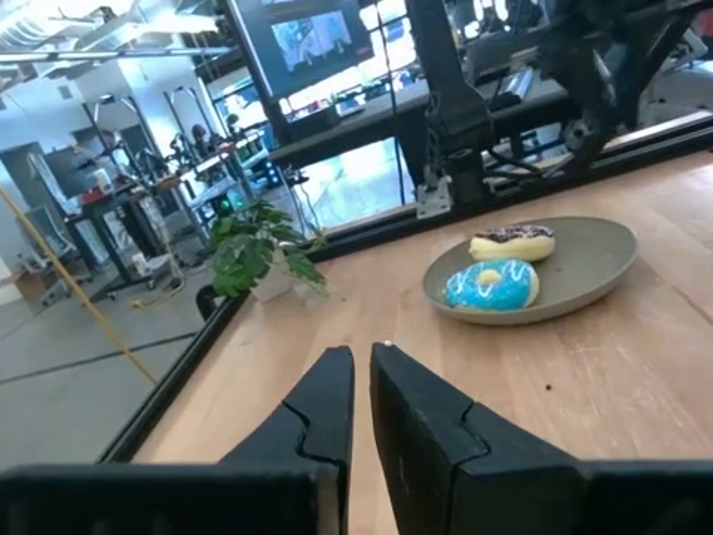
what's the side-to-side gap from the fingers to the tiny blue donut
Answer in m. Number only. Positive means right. 0.156
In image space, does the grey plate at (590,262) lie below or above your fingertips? Above.
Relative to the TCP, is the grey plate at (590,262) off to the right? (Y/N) Y.
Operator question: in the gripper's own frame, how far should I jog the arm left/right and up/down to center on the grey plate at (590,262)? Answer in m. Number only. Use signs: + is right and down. 0.249, 0.087
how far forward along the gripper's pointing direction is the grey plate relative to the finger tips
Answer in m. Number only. 0.326
